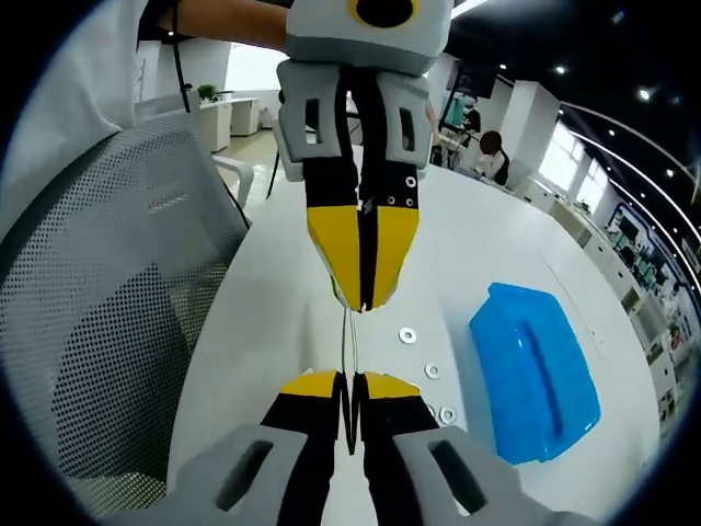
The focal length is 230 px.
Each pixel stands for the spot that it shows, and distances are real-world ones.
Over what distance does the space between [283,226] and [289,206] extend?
52 mm

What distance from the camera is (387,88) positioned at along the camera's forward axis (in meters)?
0.093

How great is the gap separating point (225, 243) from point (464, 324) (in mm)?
274

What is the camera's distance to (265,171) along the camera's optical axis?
218.2 cm

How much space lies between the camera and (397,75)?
91 millimetres

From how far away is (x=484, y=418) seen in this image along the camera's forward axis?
13.9 cm

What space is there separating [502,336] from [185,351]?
275mm

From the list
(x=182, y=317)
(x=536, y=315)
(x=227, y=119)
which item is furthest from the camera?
(x=227, y=119)

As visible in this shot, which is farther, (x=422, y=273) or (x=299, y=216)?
(x=299, y=216)

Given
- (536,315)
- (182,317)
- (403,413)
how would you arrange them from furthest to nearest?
(536,315) → (182,317) → (403,413)

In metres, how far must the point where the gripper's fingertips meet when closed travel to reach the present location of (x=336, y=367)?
0.038

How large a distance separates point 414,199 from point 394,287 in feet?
0.136

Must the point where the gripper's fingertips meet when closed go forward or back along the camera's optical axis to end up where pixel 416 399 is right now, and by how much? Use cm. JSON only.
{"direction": "back", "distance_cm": 4.9}

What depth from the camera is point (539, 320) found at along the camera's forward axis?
0.689 ft

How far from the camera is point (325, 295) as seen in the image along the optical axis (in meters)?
0.208

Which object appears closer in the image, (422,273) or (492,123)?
(422,273)

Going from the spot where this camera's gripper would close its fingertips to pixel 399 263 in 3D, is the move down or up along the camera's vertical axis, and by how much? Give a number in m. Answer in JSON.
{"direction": "up", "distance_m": 0.064}

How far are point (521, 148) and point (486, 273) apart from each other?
13.993 feet

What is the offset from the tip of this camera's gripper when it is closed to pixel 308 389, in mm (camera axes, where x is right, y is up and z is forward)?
(-22, 12, -42)

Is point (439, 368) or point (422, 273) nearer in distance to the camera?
point (439, 368)

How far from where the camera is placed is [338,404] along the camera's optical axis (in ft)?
0.270

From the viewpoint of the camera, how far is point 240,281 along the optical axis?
0.197m

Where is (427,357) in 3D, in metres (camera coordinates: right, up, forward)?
(0.064, -0.076, 0.179)

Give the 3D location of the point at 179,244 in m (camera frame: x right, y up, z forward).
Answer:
(-0.158, 0.021, 0.168)

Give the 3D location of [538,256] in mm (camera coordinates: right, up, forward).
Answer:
(418, 25, 396)

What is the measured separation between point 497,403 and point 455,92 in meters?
2.151

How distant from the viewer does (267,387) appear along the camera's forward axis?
135 mm
